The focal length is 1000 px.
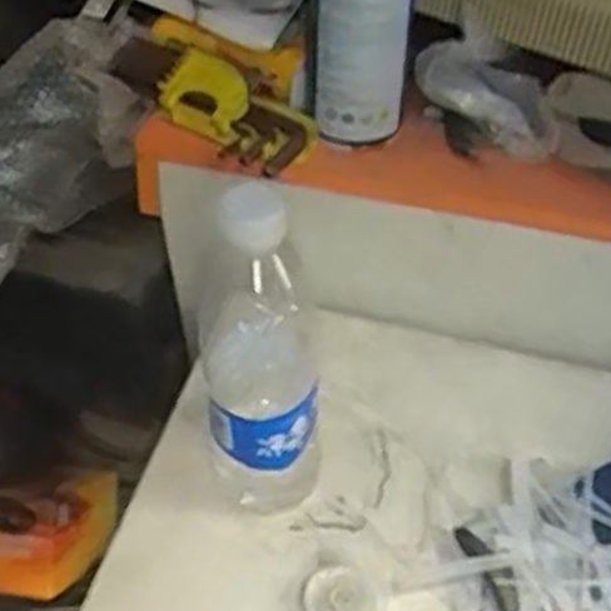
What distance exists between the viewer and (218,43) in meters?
0.687

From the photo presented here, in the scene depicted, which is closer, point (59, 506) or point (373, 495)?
point (373, 495)

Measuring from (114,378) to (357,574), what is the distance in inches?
11.48

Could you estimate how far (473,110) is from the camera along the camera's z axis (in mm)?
680

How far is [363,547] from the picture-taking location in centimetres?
58.0

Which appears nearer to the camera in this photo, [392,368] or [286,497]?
[286,497]

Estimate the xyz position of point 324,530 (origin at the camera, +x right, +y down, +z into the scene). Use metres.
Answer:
(0.011, 0.130, 0.587)

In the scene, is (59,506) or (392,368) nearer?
(392,368)

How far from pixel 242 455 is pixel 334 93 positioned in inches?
9.79

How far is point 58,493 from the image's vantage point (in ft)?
2.742

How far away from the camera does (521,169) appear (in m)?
0.657

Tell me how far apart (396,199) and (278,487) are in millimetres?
199

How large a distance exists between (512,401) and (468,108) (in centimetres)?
19.8

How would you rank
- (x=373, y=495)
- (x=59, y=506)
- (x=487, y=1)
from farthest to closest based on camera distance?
(x=59, y=506)
(x=487, y=1)
(x=373, y=495)

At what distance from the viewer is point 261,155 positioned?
0.659 metres

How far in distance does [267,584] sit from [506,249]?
0.258 meters

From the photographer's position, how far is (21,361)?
2.695ft

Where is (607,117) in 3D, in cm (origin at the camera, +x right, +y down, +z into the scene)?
(18.1, -11.3, 60.8)

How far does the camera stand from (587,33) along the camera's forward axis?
62.5 cm

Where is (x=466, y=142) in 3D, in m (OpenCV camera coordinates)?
(0.109, -0.111, 0.681)

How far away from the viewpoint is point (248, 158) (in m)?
0.665

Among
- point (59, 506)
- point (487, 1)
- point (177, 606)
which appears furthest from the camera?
point (59, 506)

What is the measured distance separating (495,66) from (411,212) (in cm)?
11.2
